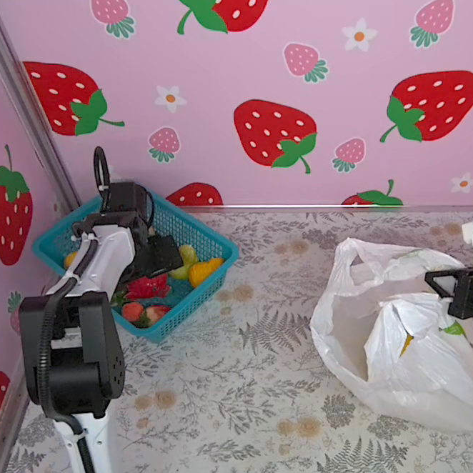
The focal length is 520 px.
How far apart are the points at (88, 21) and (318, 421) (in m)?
0.815
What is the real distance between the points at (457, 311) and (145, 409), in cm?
56.9
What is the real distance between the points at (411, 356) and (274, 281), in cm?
44.9
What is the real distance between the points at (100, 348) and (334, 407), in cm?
48.6
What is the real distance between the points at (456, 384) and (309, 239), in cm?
51.9
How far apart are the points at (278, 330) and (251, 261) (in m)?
0.194
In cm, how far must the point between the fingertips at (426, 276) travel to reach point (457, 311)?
10.7
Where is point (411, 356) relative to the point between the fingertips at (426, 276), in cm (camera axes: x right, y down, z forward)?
-5.1, 10.7, -12.3
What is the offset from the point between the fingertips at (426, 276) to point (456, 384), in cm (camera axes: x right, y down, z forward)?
2.8, 15.7, -7.3
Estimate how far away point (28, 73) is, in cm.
100.6
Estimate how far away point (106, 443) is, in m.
0.609
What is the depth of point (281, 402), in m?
0.938
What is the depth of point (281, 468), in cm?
86.2
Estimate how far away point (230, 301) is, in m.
1.079
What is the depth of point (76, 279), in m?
0.602
